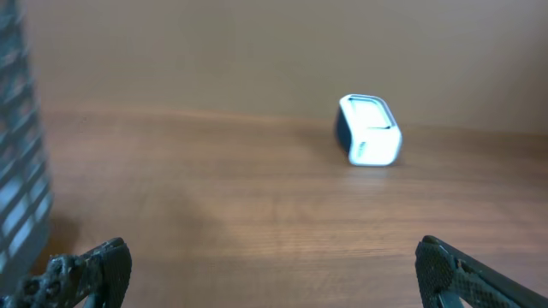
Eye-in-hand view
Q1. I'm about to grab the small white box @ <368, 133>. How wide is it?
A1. about 11.3 centimetres

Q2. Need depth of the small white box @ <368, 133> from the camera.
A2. about 47.4 centimetres

